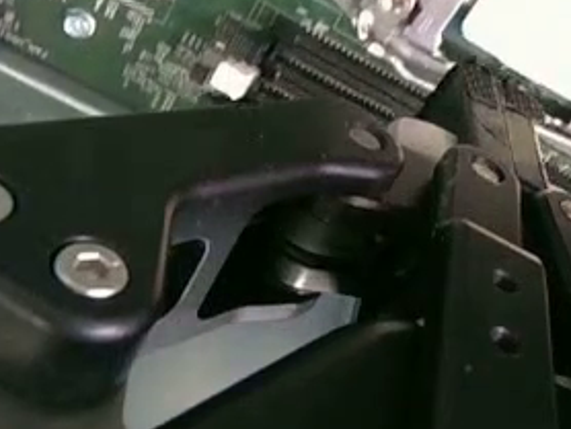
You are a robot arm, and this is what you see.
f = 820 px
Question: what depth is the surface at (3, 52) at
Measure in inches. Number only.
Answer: 8.8

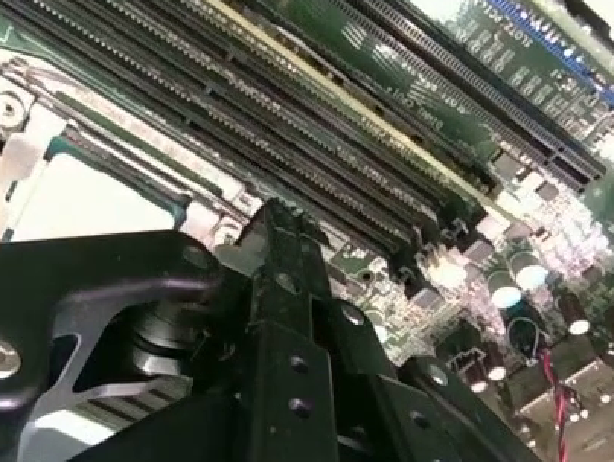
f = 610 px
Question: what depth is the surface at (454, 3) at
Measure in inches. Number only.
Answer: 5.8

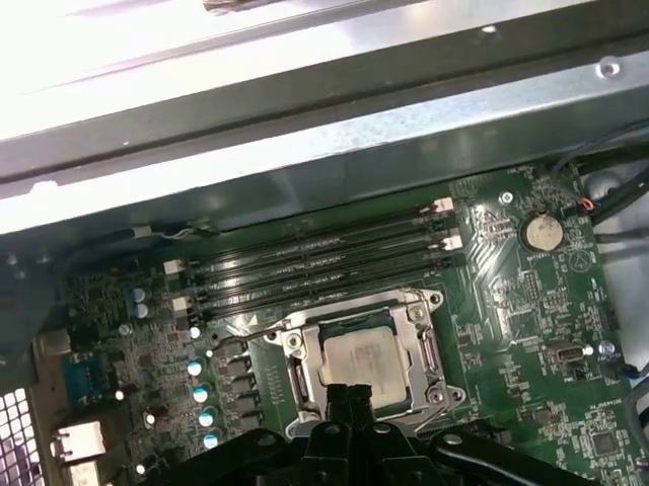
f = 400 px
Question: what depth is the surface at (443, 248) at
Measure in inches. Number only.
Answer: 8.6

